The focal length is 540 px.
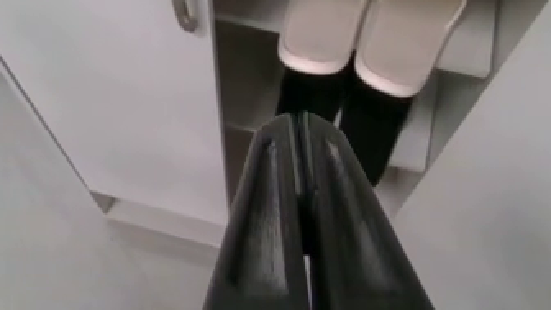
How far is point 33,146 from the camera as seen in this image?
113.7 cm

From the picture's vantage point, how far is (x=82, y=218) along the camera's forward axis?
42.10 inches

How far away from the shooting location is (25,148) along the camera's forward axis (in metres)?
1.137

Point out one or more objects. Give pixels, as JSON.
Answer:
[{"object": "white slippers", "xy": [374, 12]}, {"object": "black slippers", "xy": [345, 112]}]

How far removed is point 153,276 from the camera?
1.012 meters

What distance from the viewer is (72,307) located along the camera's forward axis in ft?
3.247

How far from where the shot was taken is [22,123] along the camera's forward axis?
115.1 centimetres
